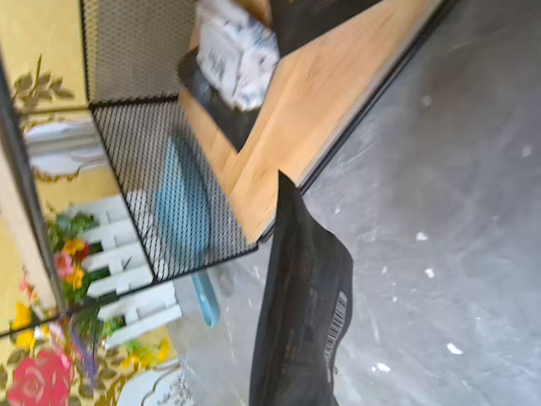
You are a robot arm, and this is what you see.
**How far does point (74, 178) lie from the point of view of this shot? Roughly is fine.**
Estimated at 0.73m.

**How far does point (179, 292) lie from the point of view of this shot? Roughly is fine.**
Estimated at 0.52m.

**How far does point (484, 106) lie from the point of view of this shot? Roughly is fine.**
Estimated at 0.15m.

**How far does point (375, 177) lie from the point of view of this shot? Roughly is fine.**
Estimated at 0.20m.

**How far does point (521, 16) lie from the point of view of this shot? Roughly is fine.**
Estimated at 0.13m.

